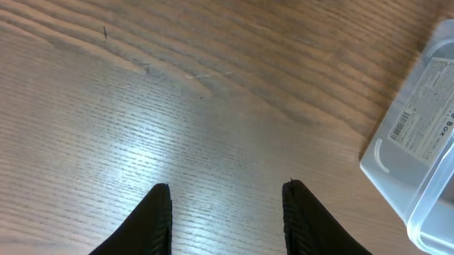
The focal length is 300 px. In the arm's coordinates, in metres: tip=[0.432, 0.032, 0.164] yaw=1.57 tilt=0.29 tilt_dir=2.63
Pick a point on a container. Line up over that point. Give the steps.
Container: pixel (425, 184)
Where the gripper would land: (212, 88)
Error right in the picture ≈ 0.141 m
Error up in the picture ≈ -0.051 m
Picture right, in the arm's axes = (cos(yaw), sin(yaw)) = (cos(1.57), sin(1.57)) = (0.001, 1.000)
Picture up, in the arm's axes = (-sin(yaw), cos(yaw)) = (-1.000, 0.001)
Move = error right × picture right + error up × picture up = 0.141 × (0.001, 1.000) + (-0.051) × (-1.000, 0.001) = (0.051, 0.141) m
New position = tip + move = (0.432, 0.032) + (0.051, 0.141) = (0.483, 0.173) m
Distance to move = √(0.051² + 0.141²) = 0.150 m
Already lined up (within 0.02 m)? 0.150 ≥ 0.02, so no
